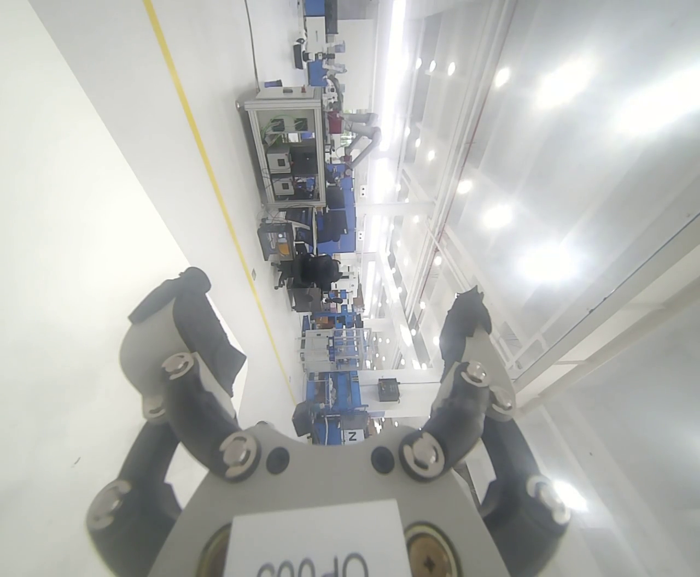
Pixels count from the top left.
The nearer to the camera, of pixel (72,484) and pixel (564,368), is pixel (72,484).
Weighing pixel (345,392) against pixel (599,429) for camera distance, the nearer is pixel (599,429).
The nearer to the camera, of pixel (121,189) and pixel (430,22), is pixel (121,189).
